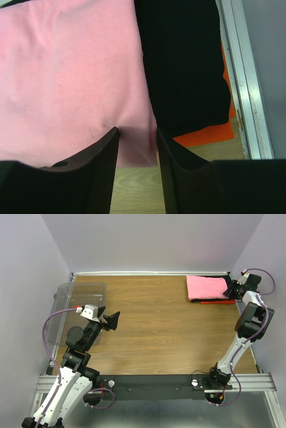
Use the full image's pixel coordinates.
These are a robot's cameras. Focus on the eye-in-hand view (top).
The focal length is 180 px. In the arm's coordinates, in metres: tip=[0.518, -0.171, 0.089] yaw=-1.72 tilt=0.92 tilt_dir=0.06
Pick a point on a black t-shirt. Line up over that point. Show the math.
Black t-shirt: at (183, 62)
Spot straight below the gripper: (137, 130)
Offset right in the image ≈ 0.038 m
Offset up in the image ≈ 0.058 m
Image right, in the arm's axes = (cos(yaw), sin(yaw)) = (cos(-1.72), sin(-1.72)) = (-0.149, -0.989)
Image up, in the arm's axes = (-sin(yaw), cos(yaw)) = (0.989, -0.149)
Move = offset right * image right + offset up * image up = 0.038 * (-0.149, -0.989) + 0.058 * (0.989, -0.149) = (0.052, -0.046) m
Target = tip + move = (0.518, -0.171) + (0.052, -0.046) = (0.570, -0.217) m
Distance to move = sqrt(0.052^2 + (-0.046)^2) = 0.069 m
Lined up already (within 0.02 m)? 0.069 >= 0.02, so no
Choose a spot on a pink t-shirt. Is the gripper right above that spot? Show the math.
Pink t-shirt: at (67, 75)
Spot straight below the gripper: (137, 130)
Offset right in the image ≈ -0.067 m
Offset up in the image ≈ 0.052 m
Image right, in the arm's axes = (cos(yaw), sin(yaw)) = (cos(-1.72), sin(-1.72)) = (-0.149, -0.989)
Image up, in the arm's axes = (-sin(yaw), cos(yaw)) = (0.989, -0.149)
Move = offset right * image right + offset up * image up = -0.067 * (-0.149, -0.989) + 0.052 * (0.989, -0.149) = (0.061, 0.059) m
Target = tip + move = (0.518, -0.171) + (0.061, 0.059) = (0.579, -0.112) m
Distance to move = sqrt(0.061^2 + 0.059^2) = 0.085 m
Lined up (within 0.02 m)? 0.085 >= 0.02, so no
